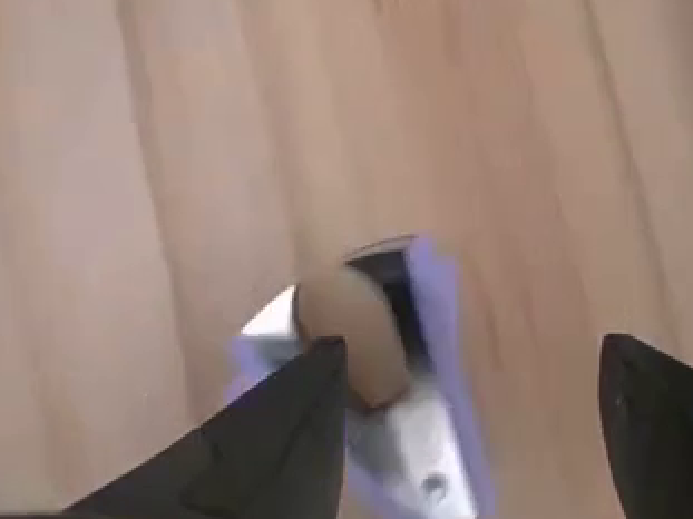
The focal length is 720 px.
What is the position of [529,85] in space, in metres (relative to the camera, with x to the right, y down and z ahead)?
(0.043, -0.040, 0.163)

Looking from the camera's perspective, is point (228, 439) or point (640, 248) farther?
point (640, 248)

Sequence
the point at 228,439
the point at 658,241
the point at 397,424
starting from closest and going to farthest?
the point at 228,439 → the point at 397,424 → the point at 658,241

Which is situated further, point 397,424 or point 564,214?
point 564,214

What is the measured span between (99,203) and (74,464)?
0.06 meters

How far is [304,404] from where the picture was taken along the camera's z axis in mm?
79

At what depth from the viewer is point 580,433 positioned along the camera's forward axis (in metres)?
0.16

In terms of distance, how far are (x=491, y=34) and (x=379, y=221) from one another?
0.05m

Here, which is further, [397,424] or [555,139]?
[555,139]

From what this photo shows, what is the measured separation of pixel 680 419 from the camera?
0.08 metres

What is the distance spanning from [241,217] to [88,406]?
5.3 cm

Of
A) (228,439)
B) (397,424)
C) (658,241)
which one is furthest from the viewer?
(658,241)

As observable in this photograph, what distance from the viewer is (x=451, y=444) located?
0.14m

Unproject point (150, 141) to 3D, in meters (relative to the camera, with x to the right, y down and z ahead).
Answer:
(-0.043, -0.026, 0.165)

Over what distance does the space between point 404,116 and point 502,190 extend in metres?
0.03

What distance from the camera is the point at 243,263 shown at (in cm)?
16.3

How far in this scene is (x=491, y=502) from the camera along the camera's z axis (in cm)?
15.4

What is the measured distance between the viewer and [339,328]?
0.460 feet

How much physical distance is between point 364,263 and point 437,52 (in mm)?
56

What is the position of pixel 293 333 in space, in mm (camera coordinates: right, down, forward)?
(-10, 14, 142)

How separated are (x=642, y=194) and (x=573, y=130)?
2.2 cm

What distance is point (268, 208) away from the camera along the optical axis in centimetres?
16.3

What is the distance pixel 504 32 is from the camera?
0.536ft
